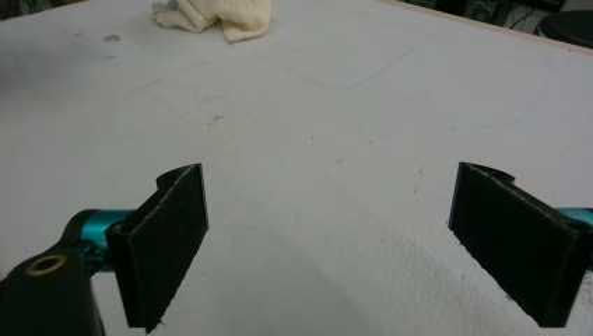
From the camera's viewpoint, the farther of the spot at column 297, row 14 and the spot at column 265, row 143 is the spot at column 297, row 14.
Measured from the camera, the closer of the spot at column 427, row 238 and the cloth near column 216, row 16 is the spot at column 427, row 238.
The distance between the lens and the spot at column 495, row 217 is 8.1 centimetres.
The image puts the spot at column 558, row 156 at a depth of 21.6 centimetres.
